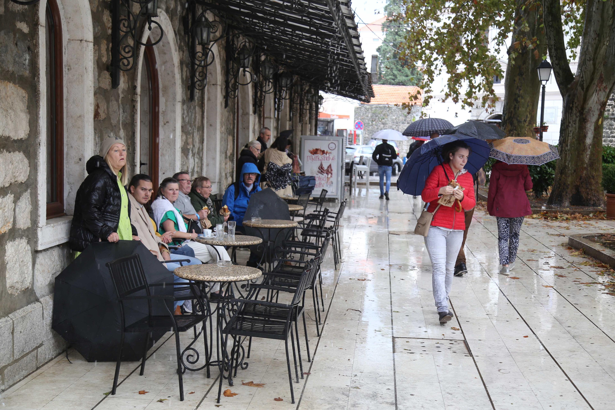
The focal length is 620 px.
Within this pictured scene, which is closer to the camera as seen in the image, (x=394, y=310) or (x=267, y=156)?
(x=394, y=310)

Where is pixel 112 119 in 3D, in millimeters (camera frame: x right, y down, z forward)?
(-1725, -756, 5465)

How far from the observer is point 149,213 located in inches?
236

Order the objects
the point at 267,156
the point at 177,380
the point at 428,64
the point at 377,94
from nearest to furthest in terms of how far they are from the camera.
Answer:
the point at 177,380
the point at 267,156
the point at 428,64
the point at 377,94

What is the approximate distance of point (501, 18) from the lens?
2445 cm

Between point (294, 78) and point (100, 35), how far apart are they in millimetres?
10425

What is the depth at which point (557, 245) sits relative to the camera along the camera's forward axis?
957cm

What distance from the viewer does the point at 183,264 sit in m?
5.28

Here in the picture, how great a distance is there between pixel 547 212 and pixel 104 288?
11.0 meters

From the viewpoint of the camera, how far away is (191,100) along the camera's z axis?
7.81 metres

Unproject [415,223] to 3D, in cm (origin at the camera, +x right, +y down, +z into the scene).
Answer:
(210, 36, 1205)

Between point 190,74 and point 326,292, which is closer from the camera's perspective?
point 326,292

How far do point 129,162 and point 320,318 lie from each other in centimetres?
248

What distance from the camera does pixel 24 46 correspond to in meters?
3.79

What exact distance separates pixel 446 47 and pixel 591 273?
9.13 meters

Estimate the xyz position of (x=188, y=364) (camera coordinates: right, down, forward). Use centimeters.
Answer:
(-81, 108, 417)

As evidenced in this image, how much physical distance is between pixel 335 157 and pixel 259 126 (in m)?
2.25

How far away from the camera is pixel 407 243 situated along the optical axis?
9.58 metres

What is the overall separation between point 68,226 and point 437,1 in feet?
41.1

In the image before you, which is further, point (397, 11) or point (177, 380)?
point (397, 11)

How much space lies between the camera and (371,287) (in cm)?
660

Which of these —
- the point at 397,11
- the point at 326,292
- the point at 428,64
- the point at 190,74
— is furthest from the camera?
the point at 397,11

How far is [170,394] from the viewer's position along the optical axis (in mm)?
3633
